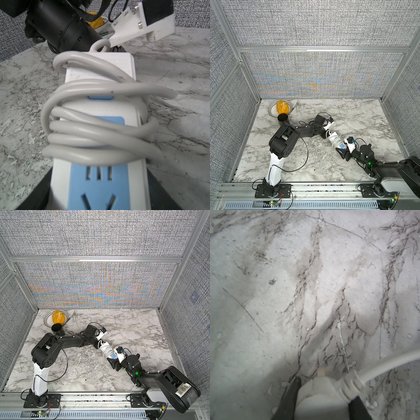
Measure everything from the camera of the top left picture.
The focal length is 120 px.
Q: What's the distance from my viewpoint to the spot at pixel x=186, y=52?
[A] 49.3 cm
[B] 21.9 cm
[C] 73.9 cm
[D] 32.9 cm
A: D
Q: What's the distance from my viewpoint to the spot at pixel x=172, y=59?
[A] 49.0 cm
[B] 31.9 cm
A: B
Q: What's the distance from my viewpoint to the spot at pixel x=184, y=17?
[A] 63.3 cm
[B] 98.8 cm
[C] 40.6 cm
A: C
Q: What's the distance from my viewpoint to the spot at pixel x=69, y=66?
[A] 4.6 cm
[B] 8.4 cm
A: B
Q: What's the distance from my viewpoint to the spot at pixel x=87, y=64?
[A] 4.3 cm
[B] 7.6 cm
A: B
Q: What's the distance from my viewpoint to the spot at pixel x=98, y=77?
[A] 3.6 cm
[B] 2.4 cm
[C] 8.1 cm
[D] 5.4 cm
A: C
